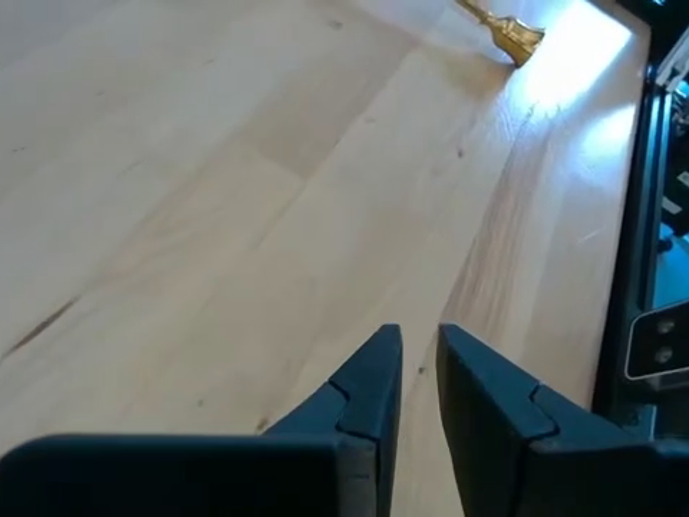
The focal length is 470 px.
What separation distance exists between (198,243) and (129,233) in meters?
0.028

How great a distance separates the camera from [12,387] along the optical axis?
166 mm

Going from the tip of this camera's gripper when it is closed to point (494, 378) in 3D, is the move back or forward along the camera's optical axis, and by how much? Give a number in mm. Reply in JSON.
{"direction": "back", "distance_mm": 34}

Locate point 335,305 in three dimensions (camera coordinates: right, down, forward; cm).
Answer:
(-0.4, 2.2, 21.8)

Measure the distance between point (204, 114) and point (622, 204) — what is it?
0.290m

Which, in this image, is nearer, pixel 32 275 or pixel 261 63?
pixel 32 275

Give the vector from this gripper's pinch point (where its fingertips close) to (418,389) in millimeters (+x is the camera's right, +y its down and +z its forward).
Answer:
(17, 40, 103)

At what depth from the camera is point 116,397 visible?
0.174 metres

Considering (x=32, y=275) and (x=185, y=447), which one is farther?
(x=32, y=275)

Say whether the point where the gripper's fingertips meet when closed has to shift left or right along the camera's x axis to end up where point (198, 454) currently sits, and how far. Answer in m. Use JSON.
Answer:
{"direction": "left", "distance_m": 0.028}

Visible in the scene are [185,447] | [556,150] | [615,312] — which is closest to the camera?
[185,447]

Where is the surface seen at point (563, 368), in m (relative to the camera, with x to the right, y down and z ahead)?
(0.118, 0.059, 0.243)

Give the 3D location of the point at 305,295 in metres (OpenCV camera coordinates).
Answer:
(-0.018, 0.017, 0.215)

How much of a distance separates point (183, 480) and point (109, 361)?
0.162 meters

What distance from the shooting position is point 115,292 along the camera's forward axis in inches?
7.51

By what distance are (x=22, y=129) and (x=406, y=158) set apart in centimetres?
19.0

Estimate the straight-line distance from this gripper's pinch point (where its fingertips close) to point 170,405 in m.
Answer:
0.113

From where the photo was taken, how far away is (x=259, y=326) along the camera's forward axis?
0.202 metres

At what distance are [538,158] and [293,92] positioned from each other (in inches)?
6.83

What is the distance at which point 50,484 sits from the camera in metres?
0.037

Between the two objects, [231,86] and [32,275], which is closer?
[32,275]

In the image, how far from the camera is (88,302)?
0.186 m

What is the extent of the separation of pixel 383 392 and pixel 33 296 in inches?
6.51

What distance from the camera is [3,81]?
21.9cm

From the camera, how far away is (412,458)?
0.643 feet

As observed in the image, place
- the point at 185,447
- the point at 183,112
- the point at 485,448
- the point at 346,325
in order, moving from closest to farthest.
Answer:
1. the point at 185,447
2. the point at 485,448
3. the point at 346,325
4. the point at 183,112

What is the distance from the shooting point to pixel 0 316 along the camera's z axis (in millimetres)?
175
